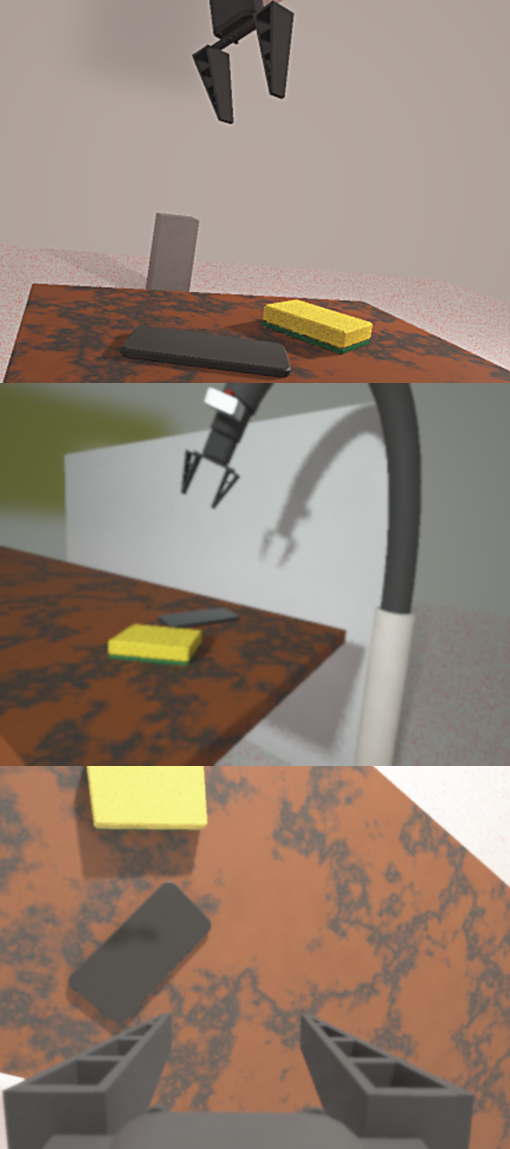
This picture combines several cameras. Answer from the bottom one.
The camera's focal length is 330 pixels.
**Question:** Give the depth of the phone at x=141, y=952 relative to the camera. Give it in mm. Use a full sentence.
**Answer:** The camera sees the phone at x=141, y=952 at a depth of 350mm.

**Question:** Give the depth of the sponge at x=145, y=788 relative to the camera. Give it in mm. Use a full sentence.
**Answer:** The camera sees the sponge at x=145, y=788 at a depth of 312mm.

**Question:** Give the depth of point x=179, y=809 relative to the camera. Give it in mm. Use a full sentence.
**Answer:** The camera sees point x=179, y=809 at a depth of 328mm.

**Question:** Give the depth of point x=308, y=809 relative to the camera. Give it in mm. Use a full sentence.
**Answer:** The camera sees point x=308, y=809 at a depth of 418mm.

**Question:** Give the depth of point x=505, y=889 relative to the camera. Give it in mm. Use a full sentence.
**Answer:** The camera sees point x=505, y=889 at a depth of 597mm.

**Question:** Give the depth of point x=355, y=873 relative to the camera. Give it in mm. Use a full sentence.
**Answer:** The camera sees point x=355, y=873 at a depth of 462mm.

